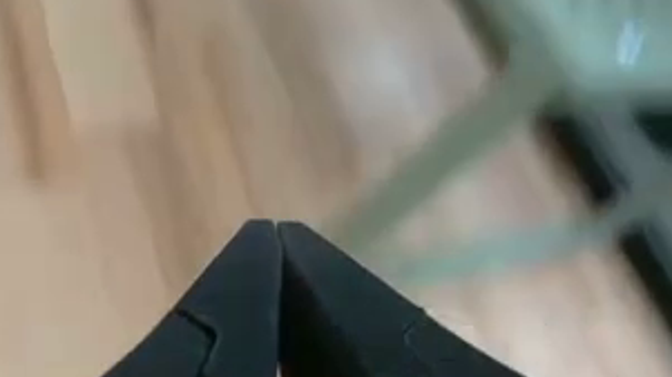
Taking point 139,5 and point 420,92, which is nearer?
point 139,5

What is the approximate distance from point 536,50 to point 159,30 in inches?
7.56

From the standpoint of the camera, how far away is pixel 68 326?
237 mm

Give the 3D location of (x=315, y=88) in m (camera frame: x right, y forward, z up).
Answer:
(-0.011, 0.365, 0.051)

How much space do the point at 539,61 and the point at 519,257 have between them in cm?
20.6

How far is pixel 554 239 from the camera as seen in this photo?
408 mm

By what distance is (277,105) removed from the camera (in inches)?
13.54

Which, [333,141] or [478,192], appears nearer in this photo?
[333,141]

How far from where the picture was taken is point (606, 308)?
0.40 metres

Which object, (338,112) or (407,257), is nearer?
(407,257)

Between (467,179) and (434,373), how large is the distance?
0.33m

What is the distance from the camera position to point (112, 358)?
9.49 inches

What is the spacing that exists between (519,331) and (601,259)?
0.09 m

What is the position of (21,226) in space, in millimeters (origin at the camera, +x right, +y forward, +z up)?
(-111, 244, -14)

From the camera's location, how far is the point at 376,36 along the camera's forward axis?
16.38 inches

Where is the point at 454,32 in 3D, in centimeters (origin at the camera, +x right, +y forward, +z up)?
(7.2, 46.2, 9.8)

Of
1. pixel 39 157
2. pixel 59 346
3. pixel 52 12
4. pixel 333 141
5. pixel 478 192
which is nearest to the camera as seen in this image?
pixel 59 346

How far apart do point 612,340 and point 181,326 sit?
359mm

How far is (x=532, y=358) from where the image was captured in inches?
13.89

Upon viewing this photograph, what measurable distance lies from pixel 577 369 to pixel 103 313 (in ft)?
0.75

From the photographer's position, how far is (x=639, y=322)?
41.1 centimetres

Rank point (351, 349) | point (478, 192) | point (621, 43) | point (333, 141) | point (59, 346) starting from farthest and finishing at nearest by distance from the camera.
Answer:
point (478, 192) → point (333, 141) → point (59, 346) → point (621, 43) → point (351, 349)

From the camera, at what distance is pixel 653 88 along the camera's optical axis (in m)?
0.21
